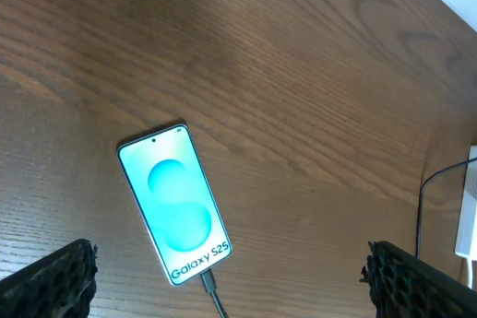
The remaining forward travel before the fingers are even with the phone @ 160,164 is 17 cm.
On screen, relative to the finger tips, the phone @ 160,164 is higher.
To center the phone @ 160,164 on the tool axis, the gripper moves 6 cm to the left and 6 cm down.
